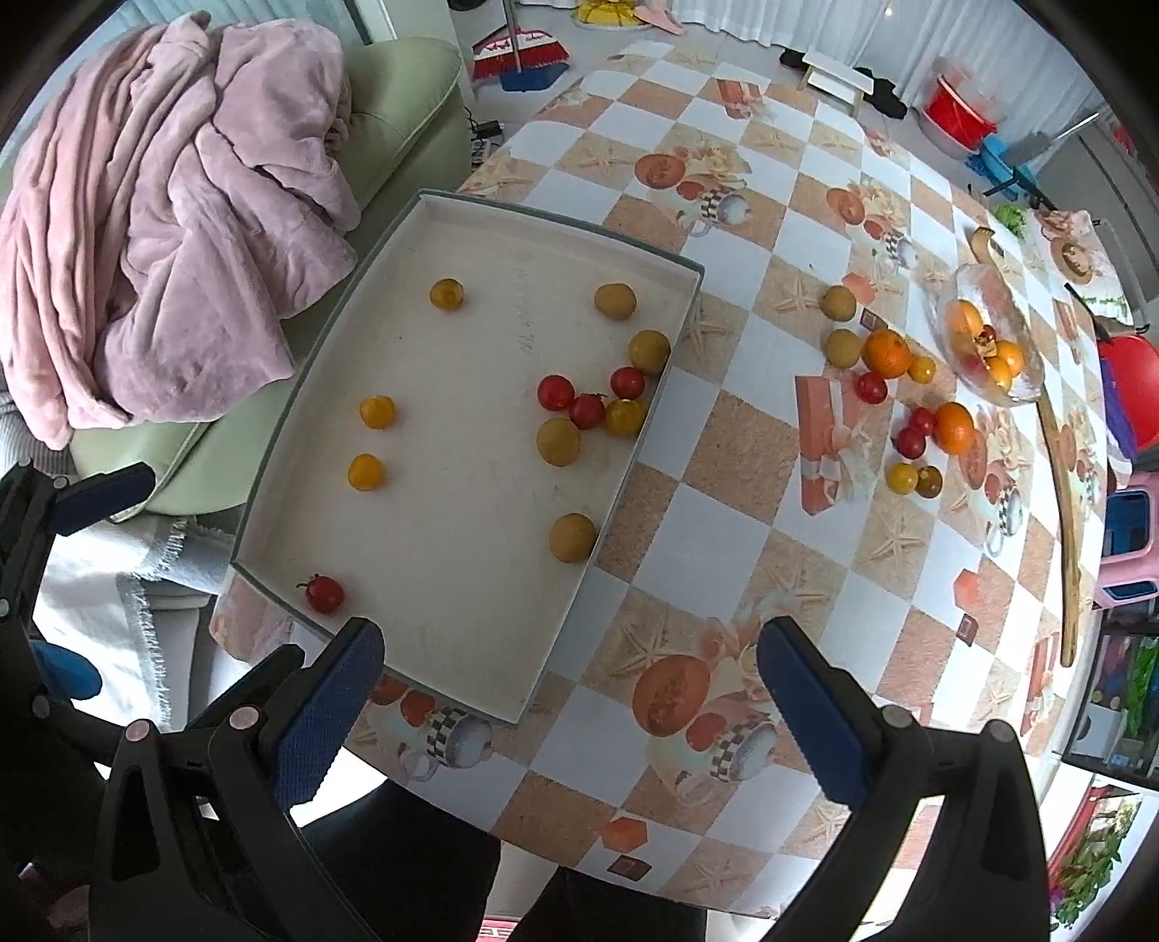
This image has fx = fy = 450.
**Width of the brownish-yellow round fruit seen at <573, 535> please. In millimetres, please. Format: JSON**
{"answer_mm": 25}

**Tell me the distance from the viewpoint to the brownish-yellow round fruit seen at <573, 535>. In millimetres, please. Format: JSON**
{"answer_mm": 232}

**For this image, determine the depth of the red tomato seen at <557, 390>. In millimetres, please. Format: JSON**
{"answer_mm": 247}

